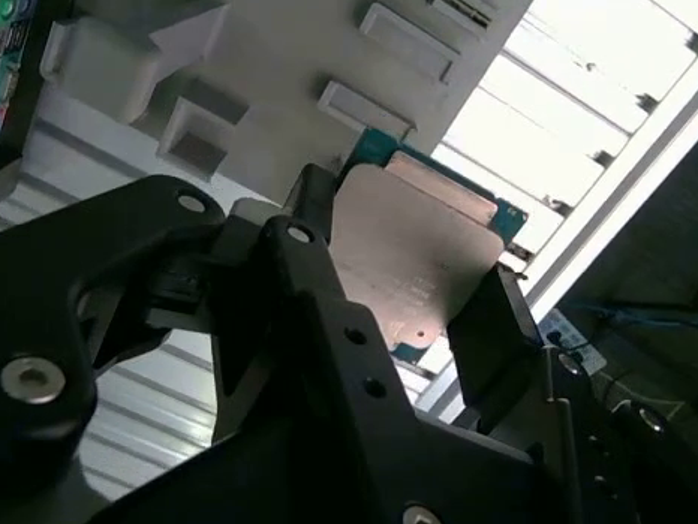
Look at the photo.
### camera to point (x=132, y=139) longer than camera to point (x=211, y=116)? (Y/N)
Y

### Estimate the distance from the camera to point (x=36, y=89).
The distance between the camera and point (x=36, y=89) comes out to 34.1 centimetres.

### How far off is point (x=382, y=199) from point (x=132, y=139)?
A string stretched from point (x=132, y=139) to point (x=382, y=199) would measure 28.0 centimetres.

